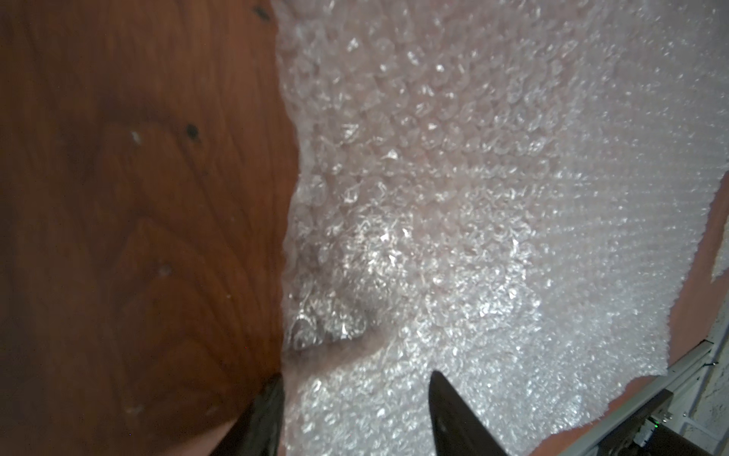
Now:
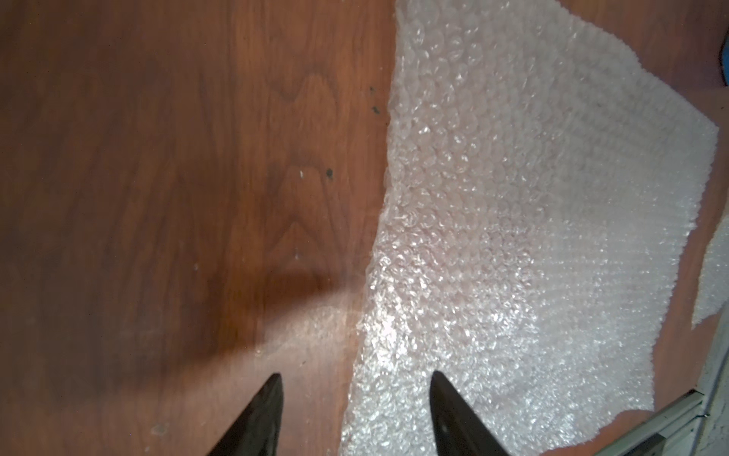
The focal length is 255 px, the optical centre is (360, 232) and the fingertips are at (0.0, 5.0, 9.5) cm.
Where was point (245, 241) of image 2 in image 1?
[51, 260]
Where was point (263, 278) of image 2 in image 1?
[106, 311]
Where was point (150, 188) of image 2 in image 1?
out of view
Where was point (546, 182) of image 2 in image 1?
[552, 122]
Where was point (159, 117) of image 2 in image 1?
out of view
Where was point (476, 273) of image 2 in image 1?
[457, 257]
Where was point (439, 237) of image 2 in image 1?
[396, 216]
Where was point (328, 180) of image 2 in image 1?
[193, 144]
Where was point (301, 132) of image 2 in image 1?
[115, 59]
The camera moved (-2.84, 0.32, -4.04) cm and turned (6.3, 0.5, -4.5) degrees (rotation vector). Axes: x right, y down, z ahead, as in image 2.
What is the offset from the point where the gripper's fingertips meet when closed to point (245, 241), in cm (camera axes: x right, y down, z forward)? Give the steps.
Same point in image 1: (51, 260)
Lens distortion: small
Without the rotation = (51, 260) rotated by (-6.3, -0.5, 4.5) degrees = (39, 264)
Disparity in x = 39 - 245 = -206 px
Pixels from centre = 39 - 360 = -321 px
Depth = (focal length * move right - pixels from centre * move ahead) / disparity = (255 * (-2.84) - (-321) * (-4.04)) / (-206) = (-724.2 - 1296.84) / (-206) = -2021.04 / (-206) = 9.8 cm
Right of the camera = (x - centre x) * depth / focal length = (245 - 360) * 9.8 / 255 = -4.4 cm
Down from the camera = (y - centre y) * depth / focal length = (241 - 232) * 9.8 / 255 = 0.3 cm
From the fingertips = (right, down, depth) - fingertips = (-4.4, 0.3, 9.8) - (0.0, 5.0, 9.5) = (-4.4, -4.7, 0.3) cm
If I closed now, would that point be between the fingertips? no
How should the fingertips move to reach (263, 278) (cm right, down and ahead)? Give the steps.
Same point in image 1: (106, 311)
Lens distortion: small
Without the rotation = (106, 311) rotated by (-6.3, -0.5, 4.5) degrees = (85, 322)
Disparity in x = 85 - 263 = -178 px
Pixels from centre = 85 - 360 = -275 px
Depth = (focal length * move right - pixels from centre * move ahead) / disparity = (255 * (-2.84) - (-275) * (-4.04)) / (-178) = (-724.2 - 1111) / (-178) = -1835.2 / (-178) = 10.3 cm
Right of the camera ~ -3.9 cm
Down from the camera ~ 1.7 cm
From the fingertips = (right, down, depth) - fingertips = (-3.9, 1.7, 10.3) - (0.0, 5.0, 9.5) = (-3.9, -3.3, 0.8) cm
If I closed now, would that point be between the fingertips? no
